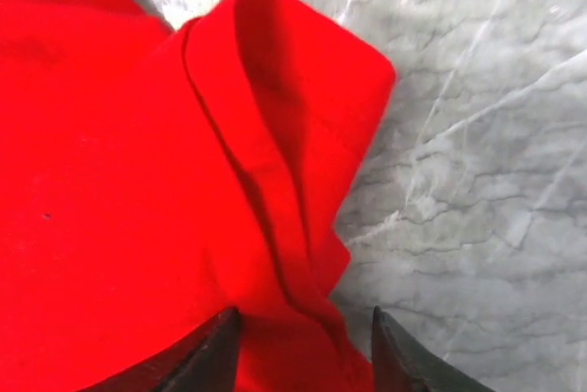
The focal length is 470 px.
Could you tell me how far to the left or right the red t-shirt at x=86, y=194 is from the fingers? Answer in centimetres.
left 6.8

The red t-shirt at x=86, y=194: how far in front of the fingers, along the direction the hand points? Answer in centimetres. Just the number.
2.7

